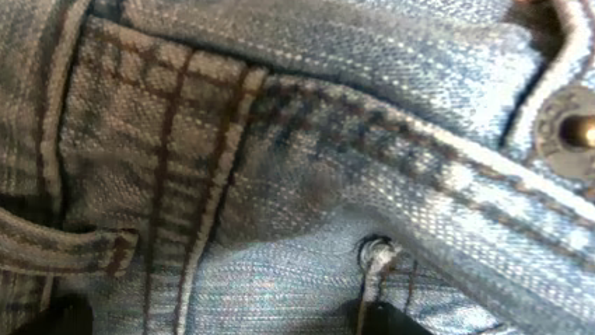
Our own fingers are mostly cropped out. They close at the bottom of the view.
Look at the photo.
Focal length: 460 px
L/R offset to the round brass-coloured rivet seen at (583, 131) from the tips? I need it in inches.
right by 2.3 in
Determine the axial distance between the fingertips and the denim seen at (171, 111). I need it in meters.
roughly 0.006 m
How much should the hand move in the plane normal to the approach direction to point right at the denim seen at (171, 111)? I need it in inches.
left by 0.4 in, up by 1.7 in
